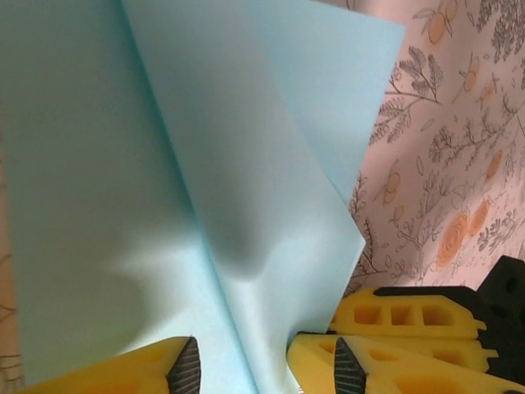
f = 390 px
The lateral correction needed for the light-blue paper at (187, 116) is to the left.
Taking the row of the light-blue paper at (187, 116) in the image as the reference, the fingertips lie below it.
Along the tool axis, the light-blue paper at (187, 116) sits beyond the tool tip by 14 millimetres.
